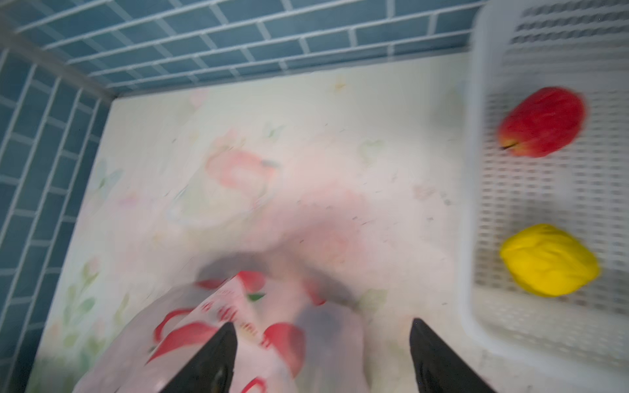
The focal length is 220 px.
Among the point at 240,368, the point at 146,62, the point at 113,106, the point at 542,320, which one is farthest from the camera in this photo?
the point at 113,106

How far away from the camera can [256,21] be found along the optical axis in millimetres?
398

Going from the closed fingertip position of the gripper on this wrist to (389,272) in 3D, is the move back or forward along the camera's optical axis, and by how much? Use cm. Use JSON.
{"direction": "forward", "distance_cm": 22.7}

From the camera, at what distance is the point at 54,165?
1.821ft

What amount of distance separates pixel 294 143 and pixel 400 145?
0.627ft

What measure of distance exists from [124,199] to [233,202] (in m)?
0.31

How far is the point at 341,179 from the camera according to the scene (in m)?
0.38

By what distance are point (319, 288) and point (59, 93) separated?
2.563ft

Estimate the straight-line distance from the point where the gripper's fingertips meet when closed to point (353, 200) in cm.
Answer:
28.0

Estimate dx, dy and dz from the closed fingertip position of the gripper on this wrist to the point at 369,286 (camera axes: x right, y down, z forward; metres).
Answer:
(0.078, 0.066, 0.231)

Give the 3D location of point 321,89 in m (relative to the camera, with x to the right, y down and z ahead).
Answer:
(0.012, -0.207, 0.436)

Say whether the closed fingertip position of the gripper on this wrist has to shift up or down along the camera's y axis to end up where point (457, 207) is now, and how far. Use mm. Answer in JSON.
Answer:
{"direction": "up", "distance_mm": 43}

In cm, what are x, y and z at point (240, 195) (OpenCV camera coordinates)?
(-14.7, -1.1, 43.2)

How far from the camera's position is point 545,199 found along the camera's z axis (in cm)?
28.3

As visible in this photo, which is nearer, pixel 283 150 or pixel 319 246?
pixel 319 246

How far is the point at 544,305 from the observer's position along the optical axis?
26.2 centimetres

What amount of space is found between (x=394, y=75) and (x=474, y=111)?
0.20 m

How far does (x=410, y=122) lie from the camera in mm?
367

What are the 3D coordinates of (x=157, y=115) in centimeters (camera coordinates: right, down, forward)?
(-40.3, -20.5, 56.2)

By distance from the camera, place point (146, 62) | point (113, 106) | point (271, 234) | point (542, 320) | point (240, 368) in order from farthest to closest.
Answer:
point (113, 106) → point (146, 62) → point (271, 234) → point (542, 320) → point (240, 368)

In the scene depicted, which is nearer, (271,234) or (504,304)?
(504,304)

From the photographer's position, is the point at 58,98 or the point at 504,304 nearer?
the point at 504,304

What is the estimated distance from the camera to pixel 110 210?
533 millimetres

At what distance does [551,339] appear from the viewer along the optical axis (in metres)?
0.26

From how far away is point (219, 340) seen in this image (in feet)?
0.27

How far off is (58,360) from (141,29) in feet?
2.19

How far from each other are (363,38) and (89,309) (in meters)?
0.76
